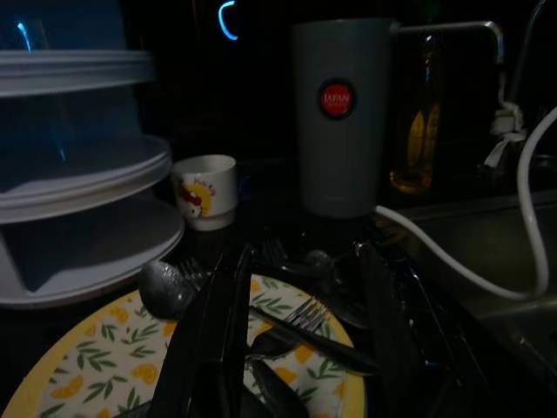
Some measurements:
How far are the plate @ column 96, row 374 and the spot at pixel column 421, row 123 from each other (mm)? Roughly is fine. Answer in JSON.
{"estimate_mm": 476}

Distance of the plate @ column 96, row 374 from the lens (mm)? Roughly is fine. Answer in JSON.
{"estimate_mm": 230}

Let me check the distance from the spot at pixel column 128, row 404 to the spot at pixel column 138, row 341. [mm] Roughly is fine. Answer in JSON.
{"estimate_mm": 51}

